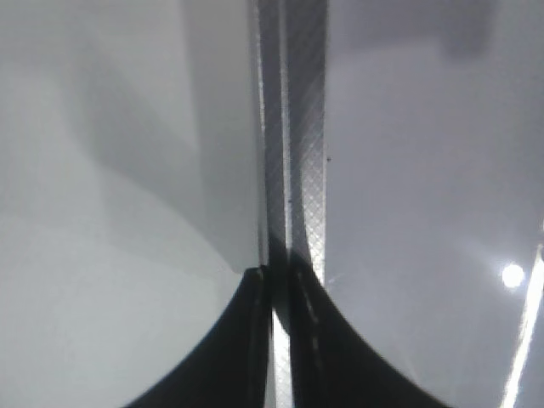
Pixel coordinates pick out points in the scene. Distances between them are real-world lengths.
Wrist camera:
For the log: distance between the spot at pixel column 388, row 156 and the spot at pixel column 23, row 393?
15.7 cm
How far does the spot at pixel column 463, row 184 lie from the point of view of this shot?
13.7 cm
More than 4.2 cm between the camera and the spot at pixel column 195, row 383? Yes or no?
yes
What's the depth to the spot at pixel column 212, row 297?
14.9 cm
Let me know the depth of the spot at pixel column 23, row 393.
15.6 cm
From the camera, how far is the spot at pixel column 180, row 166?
12.7 cm
